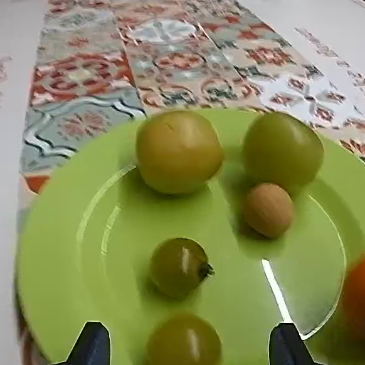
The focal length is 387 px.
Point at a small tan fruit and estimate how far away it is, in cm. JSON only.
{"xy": [268, 209], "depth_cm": 20.0}
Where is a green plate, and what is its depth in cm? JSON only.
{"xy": [68, 240], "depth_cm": 19.8}
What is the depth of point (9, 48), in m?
0.407
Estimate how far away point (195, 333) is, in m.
0.148
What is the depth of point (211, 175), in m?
0.218
